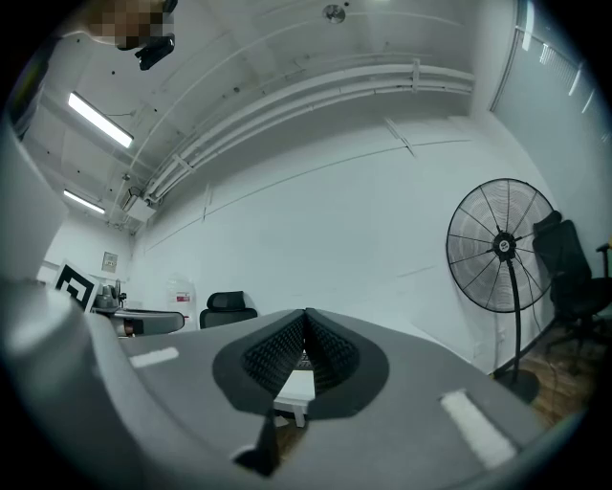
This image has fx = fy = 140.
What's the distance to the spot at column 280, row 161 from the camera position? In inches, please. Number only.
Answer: 59
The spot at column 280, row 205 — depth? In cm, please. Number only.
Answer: 129
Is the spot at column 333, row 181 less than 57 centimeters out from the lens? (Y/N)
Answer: N
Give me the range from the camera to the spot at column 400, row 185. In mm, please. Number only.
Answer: 997
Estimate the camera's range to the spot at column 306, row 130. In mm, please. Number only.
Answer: 1564
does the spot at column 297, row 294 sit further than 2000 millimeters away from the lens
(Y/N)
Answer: N
